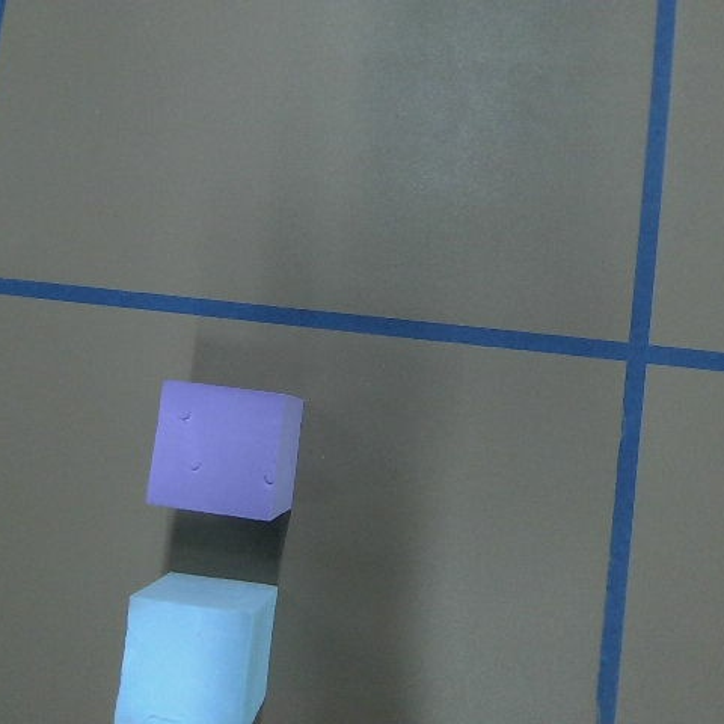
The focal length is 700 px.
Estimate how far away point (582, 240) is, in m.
0.380
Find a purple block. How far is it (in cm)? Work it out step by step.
Position in the image: (225, 451)
Endpoints: (217, 512), (234, 388)
Size in the image = √((234 - 217)² + (512 - 388)²) = 125 px
Physical size ≈ 5.9 cm
Distance from the camera = focal length × physical size / size in the image = 700 × 5.9 / 125 = 33.0 cm
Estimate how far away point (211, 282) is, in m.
0.405
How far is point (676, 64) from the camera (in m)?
0.384
